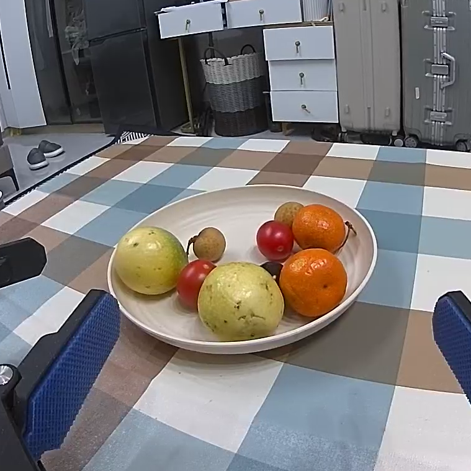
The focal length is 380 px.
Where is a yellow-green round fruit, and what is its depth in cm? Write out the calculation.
Location: (239, 304)
Edges: (198, 301), (283, 301)
Size in the image = 283 - 198 = 85 px
Real size ≈ 5.5 cm
Distance = focal length × real size / size in the image = 380 × 5.5 / 85 = 24.6 cm
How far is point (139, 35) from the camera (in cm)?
228.7
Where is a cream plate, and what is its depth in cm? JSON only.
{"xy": [236, 211], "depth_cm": 41.5}
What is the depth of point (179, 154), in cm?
63.5
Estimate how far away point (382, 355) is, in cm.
23.7
